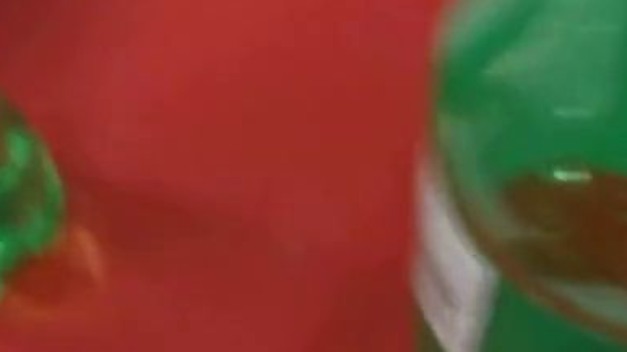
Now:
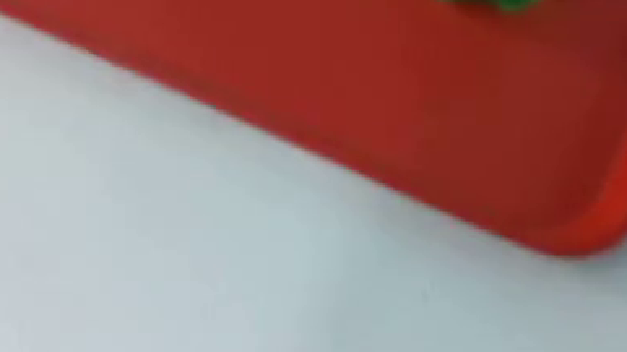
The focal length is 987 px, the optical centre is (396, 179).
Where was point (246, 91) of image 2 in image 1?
out of view
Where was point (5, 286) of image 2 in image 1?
out of view
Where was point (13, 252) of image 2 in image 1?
out of view
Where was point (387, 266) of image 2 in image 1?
out of view
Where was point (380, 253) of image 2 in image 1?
out of view
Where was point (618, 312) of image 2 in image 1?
out of view
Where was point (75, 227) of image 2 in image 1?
out of view
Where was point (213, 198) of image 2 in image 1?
out of view
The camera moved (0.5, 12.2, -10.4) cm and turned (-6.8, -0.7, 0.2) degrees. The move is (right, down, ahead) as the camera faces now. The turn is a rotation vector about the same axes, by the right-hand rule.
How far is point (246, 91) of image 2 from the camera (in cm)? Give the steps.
Same point in image 1: out of view, so can't triangulate
Depth by eye ~ 33.4 cm
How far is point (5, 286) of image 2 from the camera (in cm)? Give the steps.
Same point in image 1: out of view, so can't triangulate
Depth by eye ~ 31.9 cm
